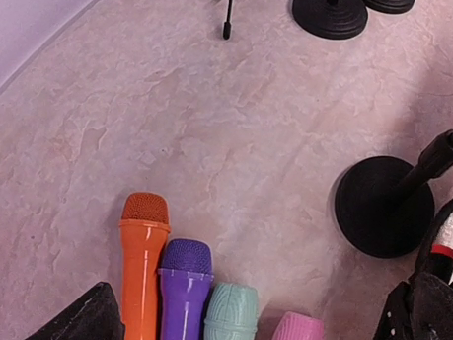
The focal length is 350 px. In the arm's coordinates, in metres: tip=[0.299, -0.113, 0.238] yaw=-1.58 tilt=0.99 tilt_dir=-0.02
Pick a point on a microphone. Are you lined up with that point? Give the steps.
Microphone: at (187, 277)
Where the gripper would land if it went straight down: (262, 313)
Offset right in the image ≈ -0.062 m
Offset up in the image ≈ 0.028 m
Image right, in the arm's axes = (cos(yaw), sin(yaw)) = (cos(-1.58), sin(-1.58)) = (-0.009, -1.000)
Image up, in the arm's axes = (-sin(yaw), cos(yaw)) = (1.000, -0.009)
Move = offset right × image right + offset up × image up = -0.062 × (-0.009, -1.000) + 0.028 × (1.000, -0.009) = (0.029, 0.062) m
Target = tip + move = (0.299, -0.113) + (0.029, 0.062) = (0.328, -0.051) m
Distance to move = √(0.029² + 0.062²) = 0.068 m
Lined up (within 0.02 m)? 0.068 ≥ 0.02, so no
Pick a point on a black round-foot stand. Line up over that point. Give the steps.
Black round-foot stand: at (384, 227)
Where the gripper would land if it went straight down: (262, 313)
Offset right in the image ≈ 0.122 m
Offset up in the image ≈ 0.077 m
Image right, in the arm's axes = (cos(yaw), sin(yaw)) = (cos(-1.58), sin(-1.58)) = (-0.009, -1.000)
Image up, in the arm's axes = (-sin(yaw), cos(yaw)) = (1.000, -0.009)
Move = offset right × image right + offset up × image up = 0.122 × (-0.009, -1.000) + 0.077 × (1.000, -0.009) = (0.076, -0.123) m
Target = tip + move = (0.299, -0.113) + (0.076, -0.123) = (0.375, -0.236) m
Distance to move = √(0.076² + (-0.123)²) = 0.145 m
Lined up before the move (within 0.02 m)? 0.145 ≥ 0.02, so no
